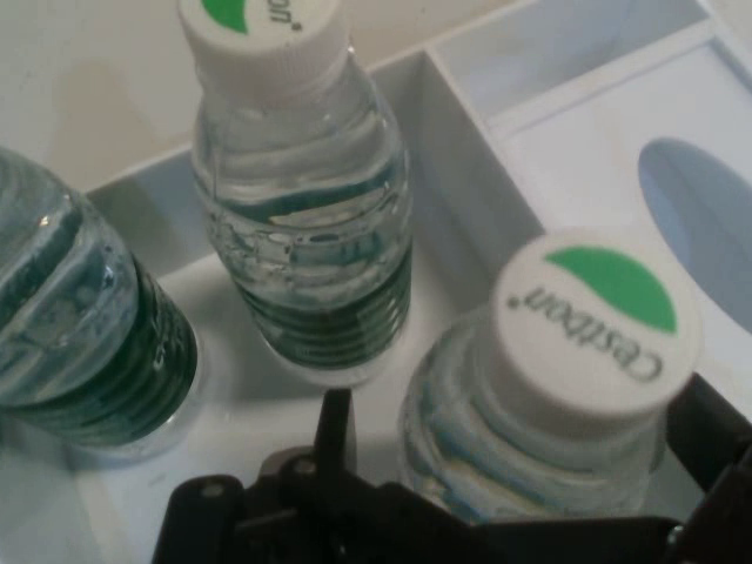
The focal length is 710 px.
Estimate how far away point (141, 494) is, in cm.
28.4
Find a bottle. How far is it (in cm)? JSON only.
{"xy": [301, 158], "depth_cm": 16.2}
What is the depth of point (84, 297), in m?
0.187
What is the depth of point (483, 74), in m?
0.306
